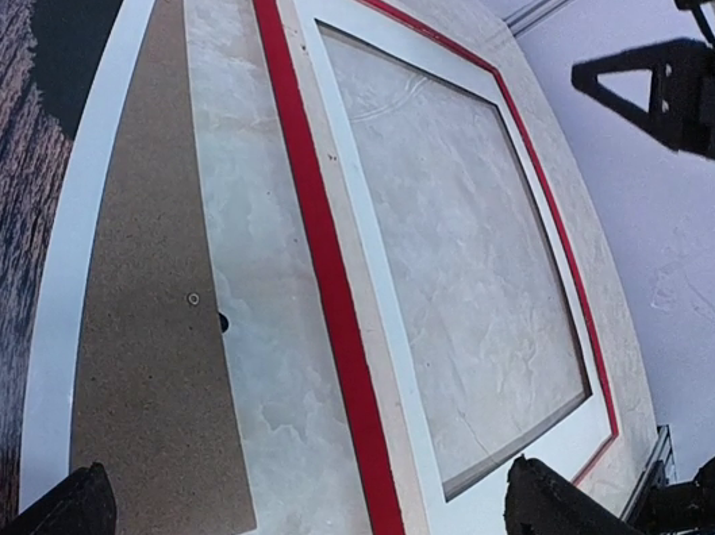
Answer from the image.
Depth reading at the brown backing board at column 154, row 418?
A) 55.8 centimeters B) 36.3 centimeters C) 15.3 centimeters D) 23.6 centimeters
C
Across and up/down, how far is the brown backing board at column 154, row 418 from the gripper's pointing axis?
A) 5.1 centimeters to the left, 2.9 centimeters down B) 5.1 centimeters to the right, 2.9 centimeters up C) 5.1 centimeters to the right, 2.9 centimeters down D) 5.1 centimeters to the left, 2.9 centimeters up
A
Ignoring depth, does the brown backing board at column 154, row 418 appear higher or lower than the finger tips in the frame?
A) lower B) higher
B
